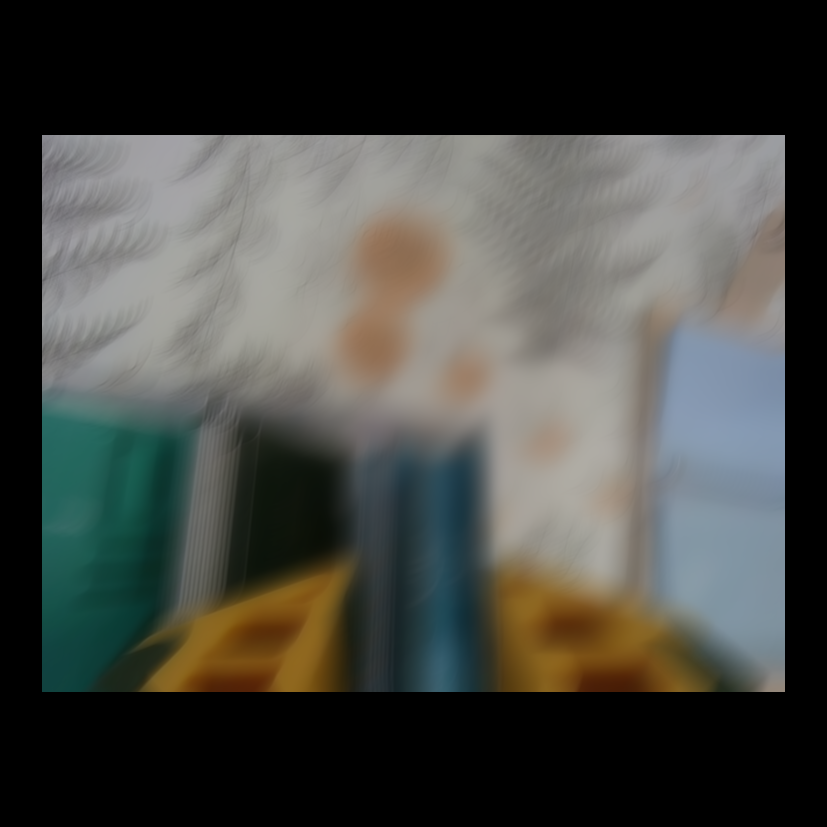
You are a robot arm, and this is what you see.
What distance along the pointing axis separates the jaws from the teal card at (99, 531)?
6 mm.

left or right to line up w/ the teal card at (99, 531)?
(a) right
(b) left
b

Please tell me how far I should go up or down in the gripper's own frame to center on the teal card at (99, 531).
Up: 8 mm.

